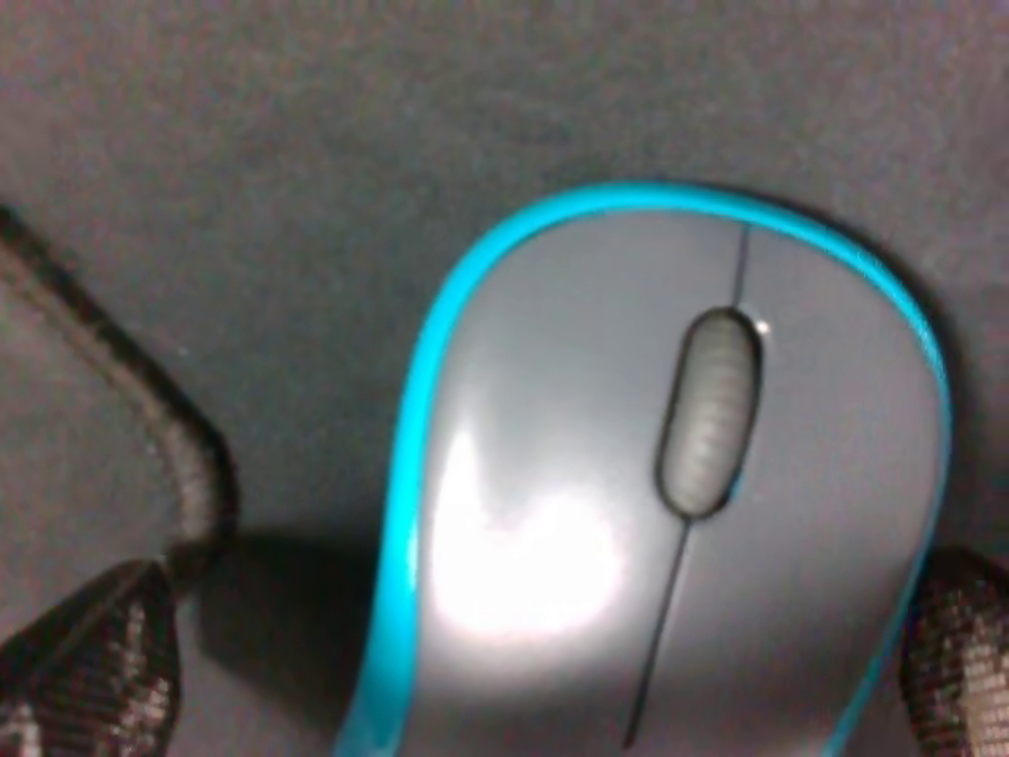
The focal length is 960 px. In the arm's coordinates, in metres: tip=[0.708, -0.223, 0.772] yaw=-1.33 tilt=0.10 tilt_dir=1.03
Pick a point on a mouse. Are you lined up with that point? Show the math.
Mouse: pixel (670, 469)
Going straight down, the gripper lands at: (527, 619)
Gap right in the picture ≈ 0.014 m
Gap up in the picture ≈ 0.028 m
Picture right, in the arm's axes = (cos(yaw), sin(yaw)) = (cos(-1.33), sin(-1.33)) = (0.238, -0.971)
Picture up, in the arm's axes = (-sin(yaw), cos(yaw)) = (0.971, 0.238)
Move = gap right × picture right + gap up × picture up = 0.014 × (0.238, -0.971) + 0.028 × (0.971, 0.238) = (0.031, -0.007) m
New position = tip + move = (0.708, -0.223) + (0.031, -0.007) = (0.739, -0.230) m
Length of the move = √(0.031² + (-0.007)²) = 0.032 m
Lined up (within 0.02 m)? 0.032 ≥ 0.02, so no
